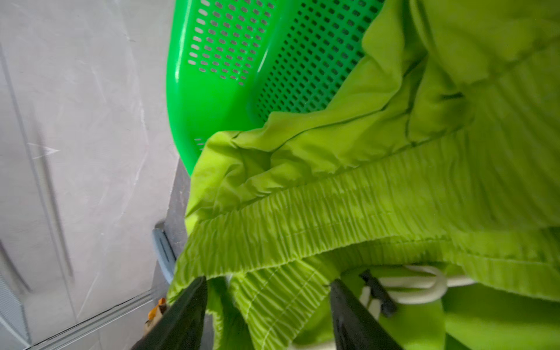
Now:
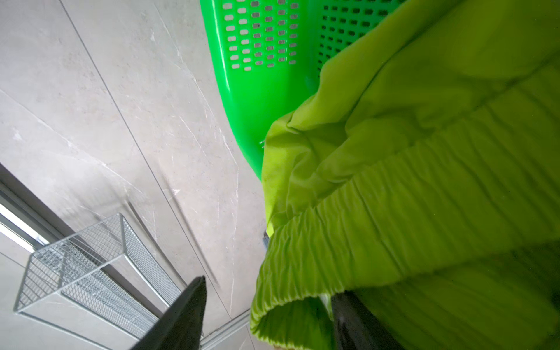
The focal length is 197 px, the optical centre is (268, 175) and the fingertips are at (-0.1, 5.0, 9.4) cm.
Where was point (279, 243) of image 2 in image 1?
[206, 233]
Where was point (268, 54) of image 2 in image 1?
[223, 68]
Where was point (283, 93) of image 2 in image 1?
[226, 108]
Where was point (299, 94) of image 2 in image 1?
[238, 114]
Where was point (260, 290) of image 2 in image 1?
[186, 268]
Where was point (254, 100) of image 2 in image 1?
[199, 100]
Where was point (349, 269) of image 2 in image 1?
[258, 257]
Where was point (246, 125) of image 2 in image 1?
[185, 119]
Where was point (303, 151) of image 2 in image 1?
[236, 163]
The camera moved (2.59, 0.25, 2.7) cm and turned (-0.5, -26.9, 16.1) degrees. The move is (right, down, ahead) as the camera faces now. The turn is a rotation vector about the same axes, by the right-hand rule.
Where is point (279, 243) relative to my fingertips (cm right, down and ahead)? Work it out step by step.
Same point in image 1: (206, 233)
Lens distortion: small
Without the rotation = (206, 233) rotated by (0.5, 26.9, -16.1) degrees = (318, 232)
Disparity in x = 318 − 279 = 39 px
Pixels from centre = 318 − 268 = 50 px
Depth = (focal length × move right − pixels from centre × move ahead) / disparity = (197 × 2.59 − 50 × 2.7) / 39 = (510.23 − 135) / 39 = 375.23 / 39 = 9.6 cm
Right of the camera ≈ 0.5 cm
Down from the camera ≈ 3.1 cm
From the fingertips = (right, down, depth) − fingertips = (0.5, 3.1, 9.6) − (-0.1, 5.0, 9.4) = (0.6, -1.9, 0.2) cm
Would the fingertips close on that exact spot? maybe
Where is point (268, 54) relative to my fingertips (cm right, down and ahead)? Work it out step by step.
Same point in image 1: (223, 68)
Lens distortion: small, but non-square pixels can throw off triangulation
Depth by eye ≈ 19.8 cm
Right of the camera ≈ 0.1 cm
Down from the camera ≈ -11.4 cm
From the fingertips = (right, down, depth) − fingertips = (0.1, -11.4, 19.8) − (-0.1, 5.0, 9.4) = (0.2, -16.4, 10.4) cm
Would the fingertips close on that exact spot? no
